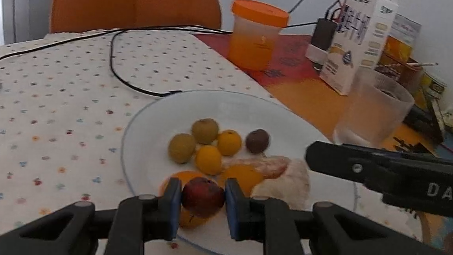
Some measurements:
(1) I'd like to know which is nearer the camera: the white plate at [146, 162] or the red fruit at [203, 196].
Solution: red fruit
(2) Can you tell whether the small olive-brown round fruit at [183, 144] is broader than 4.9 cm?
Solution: No
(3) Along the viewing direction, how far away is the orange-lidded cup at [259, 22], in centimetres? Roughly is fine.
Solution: 46
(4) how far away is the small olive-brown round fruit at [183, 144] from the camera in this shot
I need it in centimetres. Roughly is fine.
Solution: 26
